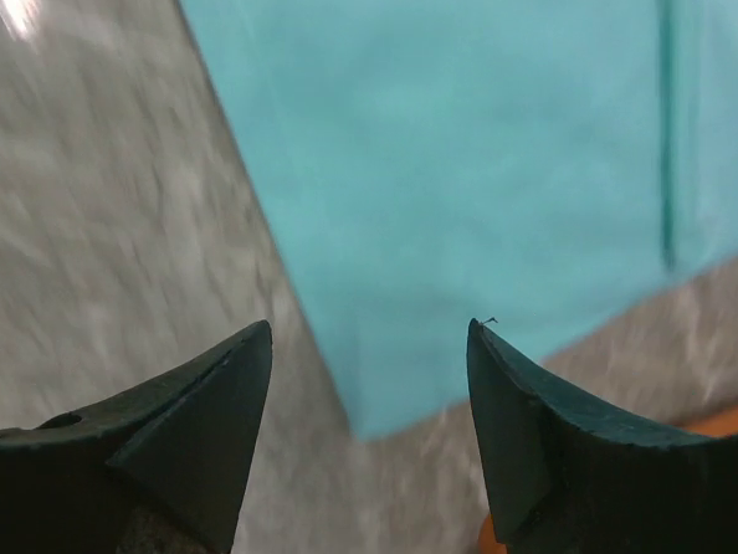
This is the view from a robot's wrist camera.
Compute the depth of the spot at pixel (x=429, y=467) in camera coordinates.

approximately 28.8cm

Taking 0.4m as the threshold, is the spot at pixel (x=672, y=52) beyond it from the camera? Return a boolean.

false

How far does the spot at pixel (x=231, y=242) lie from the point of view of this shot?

approximately 21.7cm

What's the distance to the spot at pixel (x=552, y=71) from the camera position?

approximately 24.0cm

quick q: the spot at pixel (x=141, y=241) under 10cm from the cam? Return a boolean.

false

